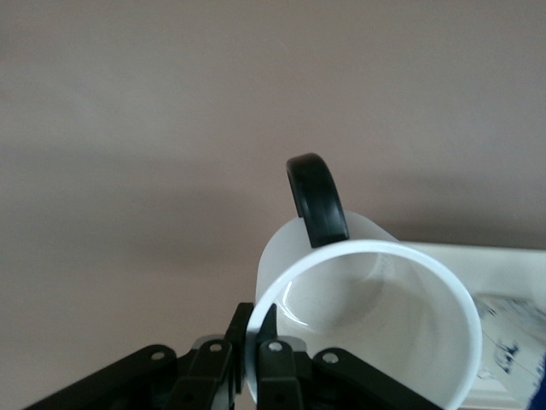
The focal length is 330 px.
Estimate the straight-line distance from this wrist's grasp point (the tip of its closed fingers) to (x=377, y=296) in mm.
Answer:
80

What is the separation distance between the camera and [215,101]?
0.37 m

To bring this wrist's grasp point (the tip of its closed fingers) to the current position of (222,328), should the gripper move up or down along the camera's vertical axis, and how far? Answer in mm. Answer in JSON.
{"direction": "down", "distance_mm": 92}

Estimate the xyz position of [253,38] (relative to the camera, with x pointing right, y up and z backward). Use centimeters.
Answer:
(-2.4, 18.6, -36.0)

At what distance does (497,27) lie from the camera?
1.167 feet

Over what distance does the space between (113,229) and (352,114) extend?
315 mm

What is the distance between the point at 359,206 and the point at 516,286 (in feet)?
0.73

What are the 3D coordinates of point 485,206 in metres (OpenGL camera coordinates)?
(0.251, 0.003, -0.393)

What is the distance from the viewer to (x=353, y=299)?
204 mm

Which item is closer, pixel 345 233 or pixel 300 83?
pixel 345 233

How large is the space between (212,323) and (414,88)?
1.223 feet

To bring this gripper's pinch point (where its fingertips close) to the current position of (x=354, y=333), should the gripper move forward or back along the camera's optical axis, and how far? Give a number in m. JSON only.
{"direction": "forward", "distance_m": 0.037}

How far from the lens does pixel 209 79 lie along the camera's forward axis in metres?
0.37

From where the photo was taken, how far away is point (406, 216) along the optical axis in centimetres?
39.6

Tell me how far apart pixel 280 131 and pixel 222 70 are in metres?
0.09

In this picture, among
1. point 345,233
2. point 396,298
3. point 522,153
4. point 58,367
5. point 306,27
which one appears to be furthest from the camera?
point 58,367

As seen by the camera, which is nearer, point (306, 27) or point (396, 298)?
point (396, 298)

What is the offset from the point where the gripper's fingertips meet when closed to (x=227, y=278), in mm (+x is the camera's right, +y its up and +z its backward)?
(-50, -24, -249)

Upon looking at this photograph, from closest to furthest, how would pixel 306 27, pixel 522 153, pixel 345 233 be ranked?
pixel 345 233, pixel 306 27, pixel 522 153

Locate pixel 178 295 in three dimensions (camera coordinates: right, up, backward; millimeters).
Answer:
(-123, -109, -418)

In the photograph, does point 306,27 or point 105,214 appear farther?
point 105,214

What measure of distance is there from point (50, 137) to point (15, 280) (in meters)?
0.19

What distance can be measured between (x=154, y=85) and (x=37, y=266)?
0.27 meters

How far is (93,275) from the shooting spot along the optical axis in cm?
41.4

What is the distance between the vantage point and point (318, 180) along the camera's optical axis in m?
0.13

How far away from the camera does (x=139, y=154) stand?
38.5cm

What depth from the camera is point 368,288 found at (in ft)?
0.66
